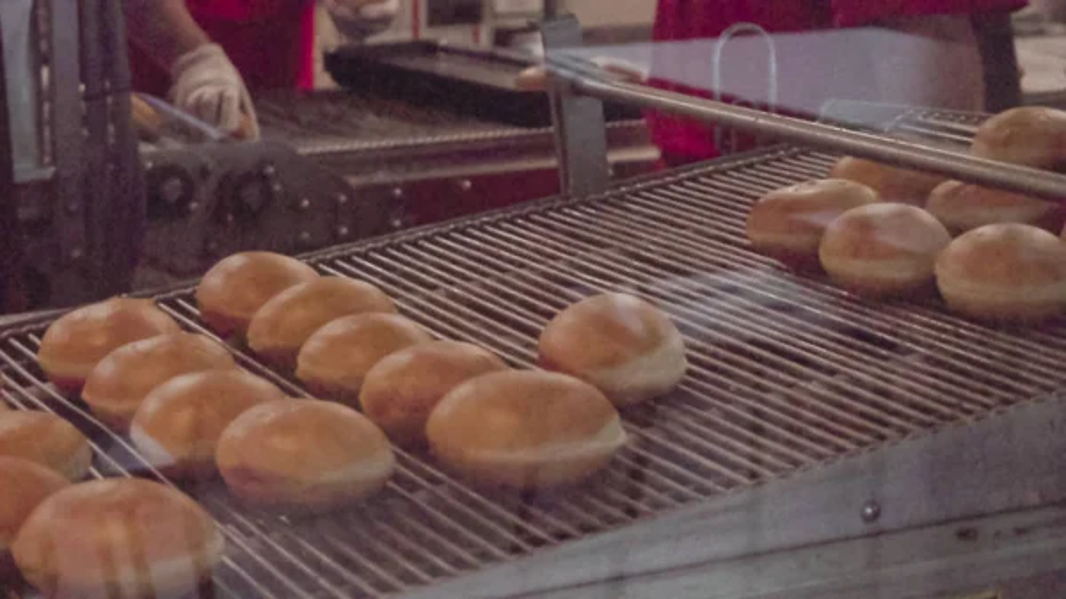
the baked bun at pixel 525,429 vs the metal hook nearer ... the baked bun
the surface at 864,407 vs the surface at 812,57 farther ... the surface at 812,57
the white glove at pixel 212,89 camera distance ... 1.91 metres
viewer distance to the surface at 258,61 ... 2.42 metres
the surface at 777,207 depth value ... 1.35 metres
